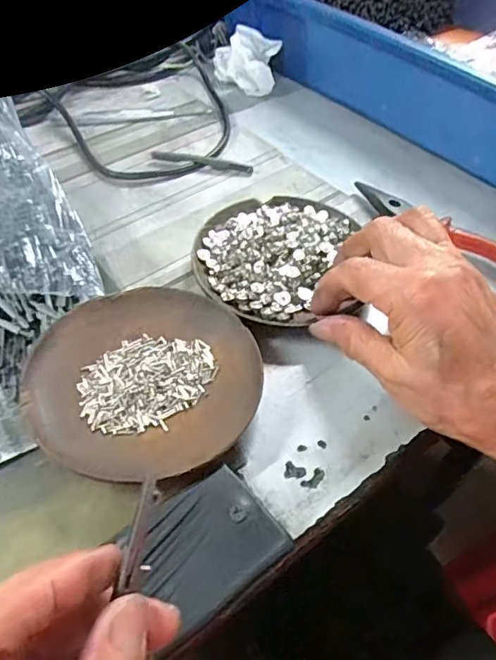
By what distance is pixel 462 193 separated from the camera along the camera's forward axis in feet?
1.346

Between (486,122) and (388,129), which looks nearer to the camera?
(486,122)

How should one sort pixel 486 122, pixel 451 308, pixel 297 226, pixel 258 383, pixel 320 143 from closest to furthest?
pixel 451 308 → pixel 258 383 → pixel 297 226 → pixel 486 122 → pixel 320 143

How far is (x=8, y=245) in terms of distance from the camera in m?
0.303

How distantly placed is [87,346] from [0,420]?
0.180 ft

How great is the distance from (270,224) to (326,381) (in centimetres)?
11.3

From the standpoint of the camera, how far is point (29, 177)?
0.342 meters

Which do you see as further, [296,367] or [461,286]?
[296,367]

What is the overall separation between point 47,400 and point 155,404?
51 millimetres

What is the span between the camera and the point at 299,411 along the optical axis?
272mm

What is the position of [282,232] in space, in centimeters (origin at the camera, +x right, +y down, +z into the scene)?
(2.2, -6.2, 33.0)

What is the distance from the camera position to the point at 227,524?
22.0 cm

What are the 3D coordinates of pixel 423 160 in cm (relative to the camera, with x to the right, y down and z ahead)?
(14.5, -14.0, 43.3)

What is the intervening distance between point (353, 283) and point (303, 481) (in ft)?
0.319

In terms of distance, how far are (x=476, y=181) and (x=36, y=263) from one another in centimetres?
33.2

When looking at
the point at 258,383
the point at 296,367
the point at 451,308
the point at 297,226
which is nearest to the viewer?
the point at 451,308

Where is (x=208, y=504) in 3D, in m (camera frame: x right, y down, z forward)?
(-0.017, 0.075, 0.226)

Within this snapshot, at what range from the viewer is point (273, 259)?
314mm

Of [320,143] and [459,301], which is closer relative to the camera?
[459,301]

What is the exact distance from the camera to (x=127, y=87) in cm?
48.4

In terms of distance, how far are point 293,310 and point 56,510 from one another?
15.9cm

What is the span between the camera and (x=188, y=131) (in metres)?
0.445

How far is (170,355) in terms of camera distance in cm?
27.7
